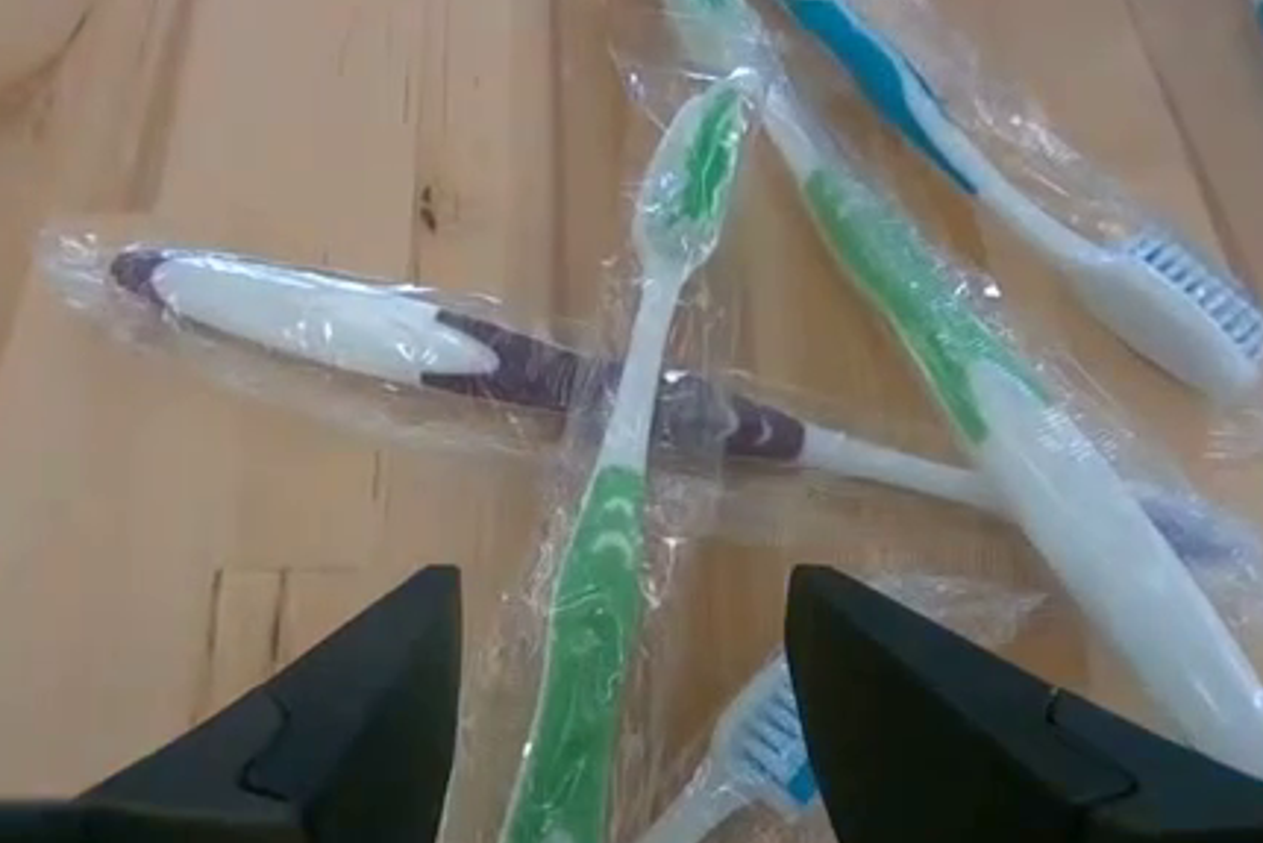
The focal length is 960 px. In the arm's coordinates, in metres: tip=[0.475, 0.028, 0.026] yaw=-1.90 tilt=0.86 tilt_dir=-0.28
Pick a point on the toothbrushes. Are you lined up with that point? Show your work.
Toothbrushes: at (621, 477)
Where the gripper would land, going straight down: (637, 662)
Offset right in the image: about -0.002 m
Offset up in the image: about 0.028 m
Image right, in the arm's axes = (cos(yaw), sin(yaw)) = (cos(-1.90), sin(-1.90)) = (-0.323, -0.946)
Image up, in the arm's axes = (-sin(yaw), cos(yaw)) = (0.946, -0.323)
Move = offset right * image right + offset up * image up = -0.002 * (-0.323, -0.946) + 0.028 * (0.946, -0.323) = (0.027, -0.007) m
Goal = tip + move = (0.475, 0.028) + (0.027, -0.007) = (0.502, 0.021) m
Length of the move = sqrt(0.027^2 + (-0.007)^2) = 0.028 m
Lined up (within 0.02 m)? 0.028 >= 0.02, so no
